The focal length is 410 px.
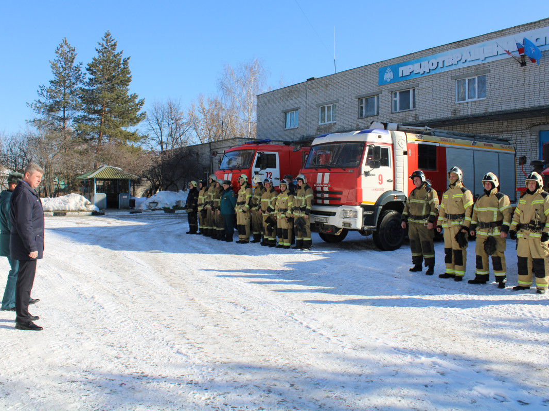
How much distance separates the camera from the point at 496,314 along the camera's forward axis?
525cm

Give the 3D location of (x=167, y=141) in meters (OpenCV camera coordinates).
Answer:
(-12.72, -7.63, 49.41)

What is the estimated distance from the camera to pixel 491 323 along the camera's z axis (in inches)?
193

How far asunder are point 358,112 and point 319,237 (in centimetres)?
1189

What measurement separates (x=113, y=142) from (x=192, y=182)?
91.5 ft

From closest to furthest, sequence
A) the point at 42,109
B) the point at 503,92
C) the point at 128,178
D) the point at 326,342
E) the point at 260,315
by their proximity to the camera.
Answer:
1. the point at 326,342
2. the point at 260,315
3. the point at 503,92
4. the point at 128,178
5. the point at 42,109

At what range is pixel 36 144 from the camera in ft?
102

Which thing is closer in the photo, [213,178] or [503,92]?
[213,178]

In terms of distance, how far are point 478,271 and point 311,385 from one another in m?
4.78

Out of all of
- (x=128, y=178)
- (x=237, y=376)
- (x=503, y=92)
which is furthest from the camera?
(x=128, y=178)

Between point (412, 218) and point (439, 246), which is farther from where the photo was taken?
point (439, 246)

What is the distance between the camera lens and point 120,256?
9662 mm

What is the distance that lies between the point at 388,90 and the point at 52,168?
2357 centimetres

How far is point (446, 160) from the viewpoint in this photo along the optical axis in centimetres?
1191

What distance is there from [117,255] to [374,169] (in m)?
6.52

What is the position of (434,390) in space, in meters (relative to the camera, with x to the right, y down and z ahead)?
(1.28, 1.48, 3.28)

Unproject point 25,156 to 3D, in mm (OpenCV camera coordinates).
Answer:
(-18364, -3589, 30785)

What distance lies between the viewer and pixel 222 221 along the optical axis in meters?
13.0

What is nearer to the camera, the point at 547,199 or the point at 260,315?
the point at 260,315

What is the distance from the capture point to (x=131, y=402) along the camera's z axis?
315 centimetres

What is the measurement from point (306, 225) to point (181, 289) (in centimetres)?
460

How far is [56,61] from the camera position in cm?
4157

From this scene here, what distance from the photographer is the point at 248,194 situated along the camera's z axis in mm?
12153
